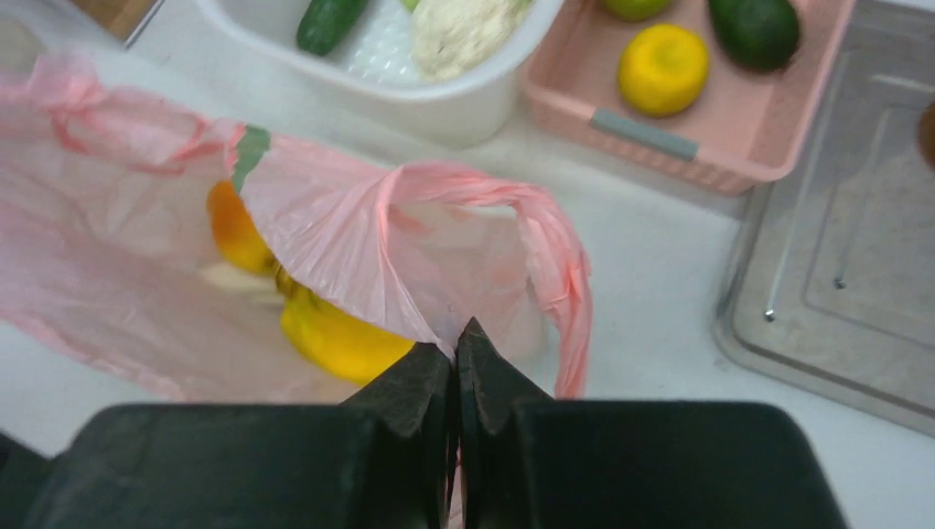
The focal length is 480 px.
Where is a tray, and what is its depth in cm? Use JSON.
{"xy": [754, 126], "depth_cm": 42.5}
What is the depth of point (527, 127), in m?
0.456
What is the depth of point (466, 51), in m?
0.397
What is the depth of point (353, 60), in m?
0.493
